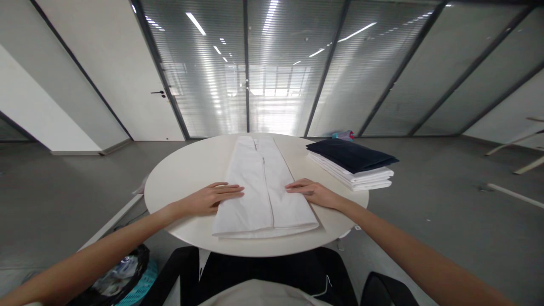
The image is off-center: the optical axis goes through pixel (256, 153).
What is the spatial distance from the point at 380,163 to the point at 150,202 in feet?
2.248

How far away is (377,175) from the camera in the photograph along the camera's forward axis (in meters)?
0.423

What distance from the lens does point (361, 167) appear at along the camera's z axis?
1.284ft

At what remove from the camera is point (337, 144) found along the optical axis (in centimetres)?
50.4

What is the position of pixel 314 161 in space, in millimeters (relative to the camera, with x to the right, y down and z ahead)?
(242, 44, 564)

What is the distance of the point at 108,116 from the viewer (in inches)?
83.25

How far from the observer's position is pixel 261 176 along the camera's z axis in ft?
1.482

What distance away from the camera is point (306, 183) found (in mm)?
395

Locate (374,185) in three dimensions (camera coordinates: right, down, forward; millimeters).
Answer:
(374, 133, 424)

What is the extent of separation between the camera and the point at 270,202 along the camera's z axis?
35.7 cm

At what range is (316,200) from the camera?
0.346m

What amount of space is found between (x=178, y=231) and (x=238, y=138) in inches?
23.10

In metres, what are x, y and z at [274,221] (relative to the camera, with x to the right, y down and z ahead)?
(0.041, 0.202, 0.303)

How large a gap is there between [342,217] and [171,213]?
1.314ft

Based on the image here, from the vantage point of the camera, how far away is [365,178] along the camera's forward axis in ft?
1.365
